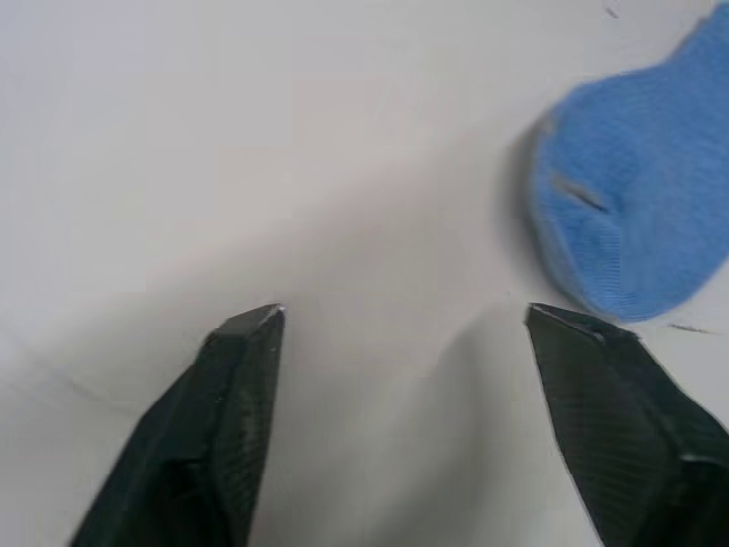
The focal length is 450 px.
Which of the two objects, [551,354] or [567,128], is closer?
[551,354]

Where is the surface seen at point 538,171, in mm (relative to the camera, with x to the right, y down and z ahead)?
(52, -31, 136)

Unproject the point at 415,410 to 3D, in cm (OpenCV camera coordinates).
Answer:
(1.2, 3.4, 10.9)

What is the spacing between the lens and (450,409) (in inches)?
4.39

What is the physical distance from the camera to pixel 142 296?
0.103 metres

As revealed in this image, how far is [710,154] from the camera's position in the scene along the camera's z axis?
16.7 centimetres

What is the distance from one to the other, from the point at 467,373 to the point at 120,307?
0.085 meters

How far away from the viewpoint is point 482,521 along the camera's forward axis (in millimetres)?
102

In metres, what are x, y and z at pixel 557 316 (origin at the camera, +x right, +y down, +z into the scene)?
(0.037, 0.008, 0.086)

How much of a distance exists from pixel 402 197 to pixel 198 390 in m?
0.085

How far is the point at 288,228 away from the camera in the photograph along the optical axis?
11.8 centimetres

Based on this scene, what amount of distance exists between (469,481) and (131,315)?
87 millimetres

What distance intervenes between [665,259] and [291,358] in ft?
0.397

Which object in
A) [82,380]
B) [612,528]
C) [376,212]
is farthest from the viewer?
[376,212]

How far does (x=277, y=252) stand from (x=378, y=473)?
5.8 cm

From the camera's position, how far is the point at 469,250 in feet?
0.425

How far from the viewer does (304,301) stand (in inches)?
4.41

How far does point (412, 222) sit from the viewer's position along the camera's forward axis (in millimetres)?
129

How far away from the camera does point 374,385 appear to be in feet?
0.358

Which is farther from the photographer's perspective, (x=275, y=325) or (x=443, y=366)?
(x=443, y=366)

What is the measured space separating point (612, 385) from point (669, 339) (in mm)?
92

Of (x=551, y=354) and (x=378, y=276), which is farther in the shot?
(x=378, y=276)

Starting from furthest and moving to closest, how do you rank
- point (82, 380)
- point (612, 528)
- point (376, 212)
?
1. point (376, 212)
2. point (82, 380)
3. point (612, 528)
